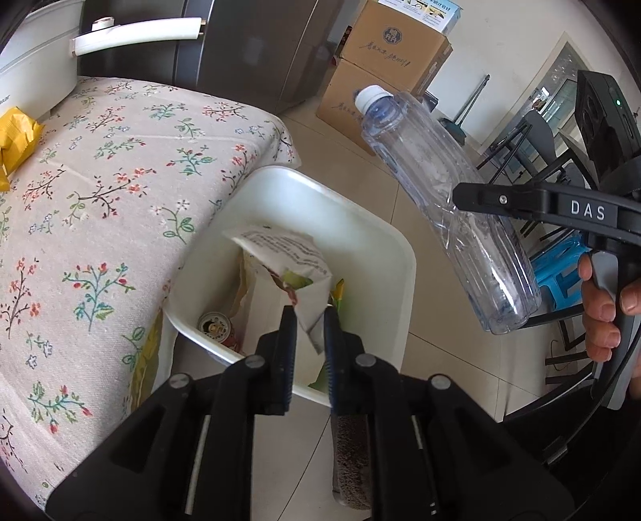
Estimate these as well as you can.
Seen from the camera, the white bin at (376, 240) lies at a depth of 29.2 centimeters.
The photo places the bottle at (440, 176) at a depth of 13.5 centimeters.
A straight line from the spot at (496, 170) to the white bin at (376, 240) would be 230.0 centimeters long.
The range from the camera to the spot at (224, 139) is 19.9 centimeters.
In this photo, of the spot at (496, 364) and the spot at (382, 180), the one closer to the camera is the spot at (496, 364).
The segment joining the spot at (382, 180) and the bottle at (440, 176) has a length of 86.8 centimeters.
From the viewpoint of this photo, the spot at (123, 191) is 13.7 centimeters away.
